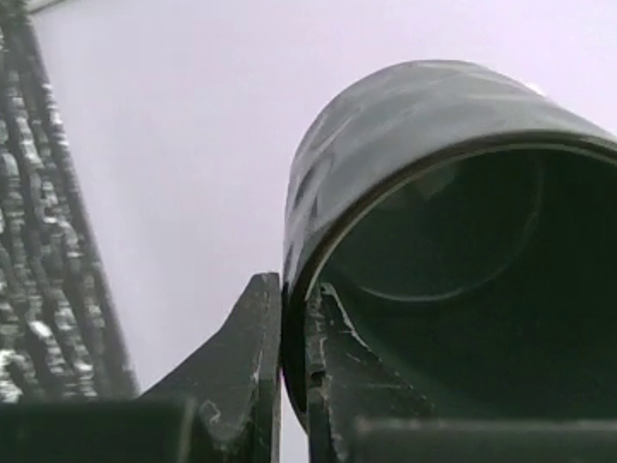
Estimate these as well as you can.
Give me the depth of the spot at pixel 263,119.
Approximately 89.2 centimetres
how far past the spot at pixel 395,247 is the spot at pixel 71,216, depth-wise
Approximately 61.3 centimetres
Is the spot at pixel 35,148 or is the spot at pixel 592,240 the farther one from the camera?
The spot at pixel 35,148
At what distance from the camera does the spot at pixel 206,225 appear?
Approximately 88.5 centimetres
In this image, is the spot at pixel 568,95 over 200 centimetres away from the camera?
No
